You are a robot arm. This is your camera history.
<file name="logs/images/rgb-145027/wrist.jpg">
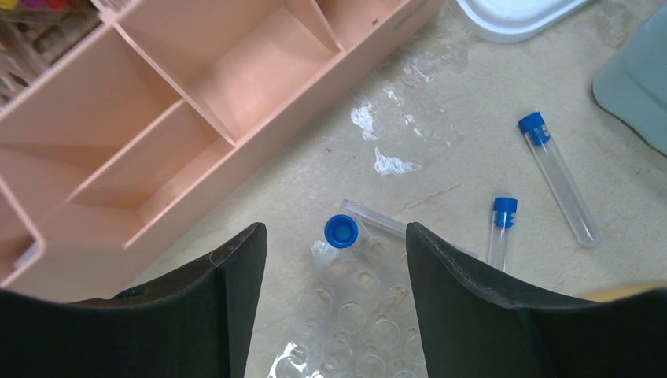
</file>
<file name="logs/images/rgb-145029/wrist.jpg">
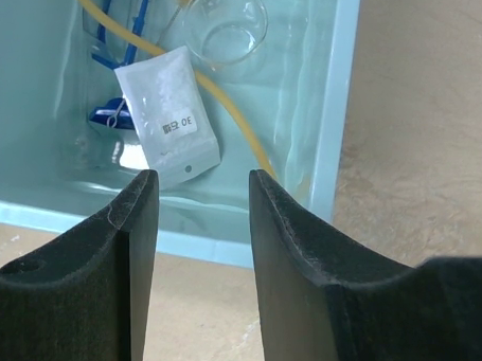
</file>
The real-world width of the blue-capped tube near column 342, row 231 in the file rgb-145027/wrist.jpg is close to 0.013m.
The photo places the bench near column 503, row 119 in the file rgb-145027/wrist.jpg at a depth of 0.215m.
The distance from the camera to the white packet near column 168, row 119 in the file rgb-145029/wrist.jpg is 0.337m.
